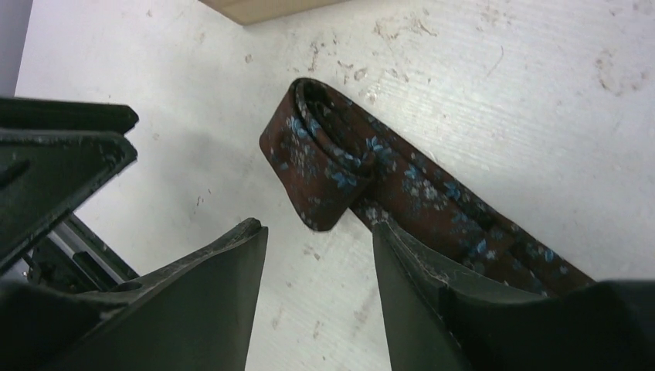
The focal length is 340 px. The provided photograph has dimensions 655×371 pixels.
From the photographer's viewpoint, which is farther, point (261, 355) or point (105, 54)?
point (105, 54)

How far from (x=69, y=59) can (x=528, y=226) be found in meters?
0.493

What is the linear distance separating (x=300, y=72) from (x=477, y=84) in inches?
4.90

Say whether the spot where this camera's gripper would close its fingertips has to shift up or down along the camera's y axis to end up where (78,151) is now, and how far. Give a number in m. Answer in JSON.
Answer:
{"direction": "up", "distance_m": 0.032}

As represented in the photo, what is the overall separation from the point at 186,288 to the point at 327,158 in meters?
0.116

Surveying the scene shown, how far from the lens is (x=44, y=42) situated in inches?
16.25

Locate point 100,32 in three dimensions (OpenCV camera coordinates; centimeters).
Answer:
(-24.6, -16.7, 36.2)

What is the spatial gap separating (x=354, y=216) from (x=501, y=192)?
94 mm

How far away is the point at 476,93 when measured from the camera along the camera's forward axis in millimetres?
199

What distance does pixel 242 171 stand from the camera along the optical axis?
0.911ft

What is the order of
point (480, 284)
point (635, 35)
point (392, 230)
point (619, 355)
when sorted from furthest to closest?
1. point (635, 35)
2. point (392, 230)
3. point (480, 284)
4. point (619, 355)

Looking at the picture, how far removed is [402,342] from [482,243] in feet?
0.349

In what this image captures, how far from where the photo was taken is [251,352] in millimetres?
278

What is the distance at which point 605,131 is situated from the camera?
0.172m

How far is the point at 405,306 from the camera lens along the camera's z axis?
0.302 ft

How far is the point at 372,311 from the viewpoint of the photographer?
23.0 centimetres

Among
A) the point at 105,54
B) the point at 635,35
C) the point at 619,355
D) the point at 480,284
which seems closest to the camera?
the point at 619,355

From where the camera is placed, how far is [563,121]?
0.180 metres

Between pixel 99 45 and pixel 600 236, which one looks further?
pixel 99 45

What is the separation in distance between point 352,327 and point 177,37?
0.965ft

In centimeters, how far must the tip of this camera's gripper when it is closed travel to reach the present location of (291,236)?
11.3

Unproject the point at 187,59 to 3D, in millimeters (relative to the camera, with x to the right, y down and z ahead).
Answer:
(-126, -114, 304)

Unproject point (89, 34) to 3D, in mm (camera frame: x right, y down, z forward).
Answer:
(-264, -169, 371)

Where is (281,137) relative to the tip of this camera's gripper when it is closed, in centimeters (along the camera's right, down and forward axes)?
(-2.3, -4.7, 5.5)

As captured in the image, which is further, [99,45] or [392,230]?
[99,45]

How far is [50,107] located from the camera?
19.5cm

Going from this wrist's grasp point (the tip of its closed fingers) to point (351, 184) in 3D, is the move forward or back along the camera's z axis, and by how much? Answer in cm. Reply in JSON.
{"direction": "forward", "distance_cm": 3.2}
